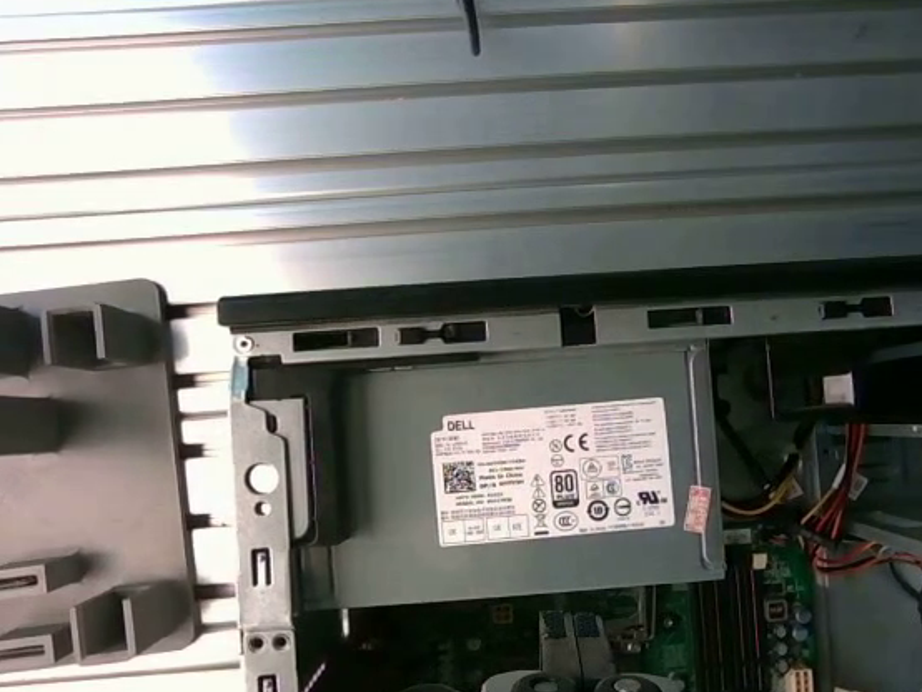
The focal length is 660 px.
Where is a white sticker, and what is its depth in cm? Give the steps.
Pixel: (576, 468)
Endpoints: (434, 483), (668, 462)
Span in pixels = √((668 - 434)² + (483 - 462)²) = 235 px
Actual span ≈ 7.7 cm
Depth = focal length × actual span / span in pixels = 660 × 7.7 / 235 = 21.6 cm
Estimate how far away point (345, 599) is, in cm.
21.2
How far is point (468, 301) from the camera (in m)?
0.21
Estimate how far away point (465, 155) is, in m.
0.38
